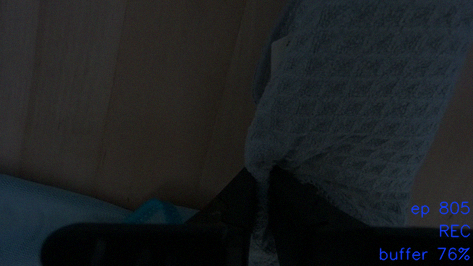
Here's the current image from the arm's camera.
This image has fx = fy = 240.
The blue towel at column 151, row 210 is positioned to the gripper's left.
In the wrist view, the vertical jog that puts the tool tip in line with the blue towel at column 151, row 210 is 1.1cm down.
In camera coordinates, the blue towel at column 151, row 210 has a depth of 10.4cm.
